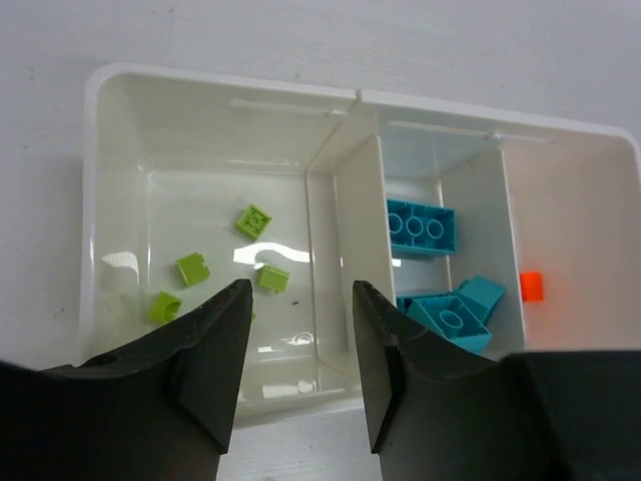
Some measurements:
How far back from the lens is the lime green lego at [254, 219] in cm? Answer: 24.1
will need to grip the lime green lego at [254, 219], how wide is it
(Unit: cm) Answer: 1.6
